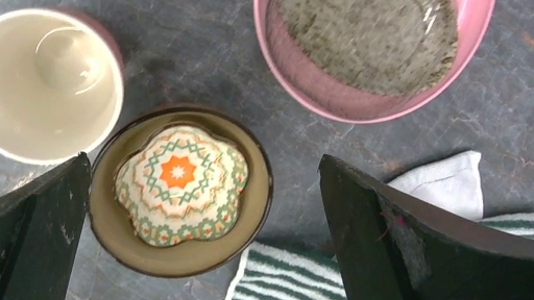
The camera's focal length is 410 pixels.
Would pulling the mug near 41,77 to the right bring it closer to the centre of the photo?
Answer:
Yes
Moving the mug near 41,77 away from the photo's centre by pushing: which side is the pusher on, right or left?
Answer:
Right
